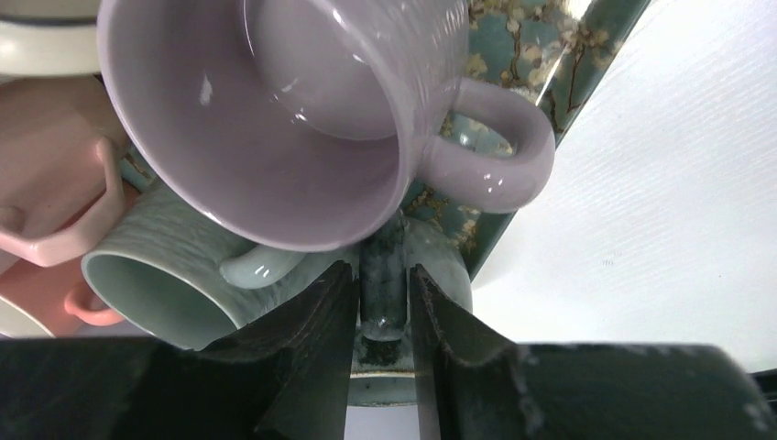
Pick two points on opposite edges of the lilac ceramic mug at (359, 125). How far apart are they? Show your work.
Physical size ≈ 13.0 cm
Edges: (125, 125), (549, 125)
Size in the image = 549 − 125 = 424 px
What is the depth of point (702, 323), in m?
0.237
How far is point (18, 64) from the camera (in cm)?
10.6
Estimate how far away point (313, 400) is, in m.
0.081
